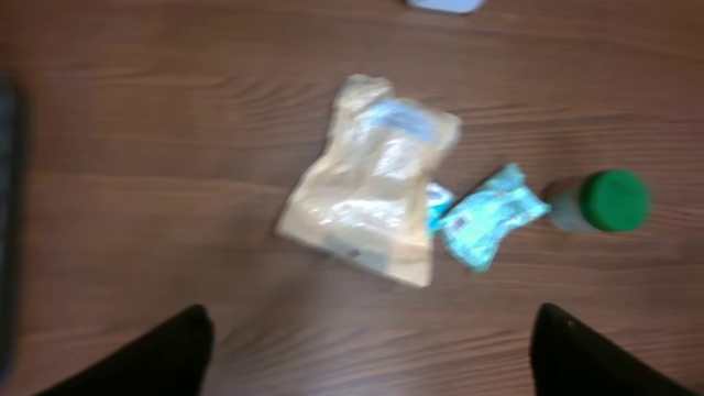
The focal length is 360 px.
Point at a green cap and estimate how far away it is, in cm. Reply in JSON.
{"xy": [614, 196], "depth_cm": 37.3}
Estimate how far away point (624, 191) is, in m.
0.38
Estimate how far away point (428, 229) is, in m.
0.38
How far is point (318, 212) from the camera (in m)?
0.36
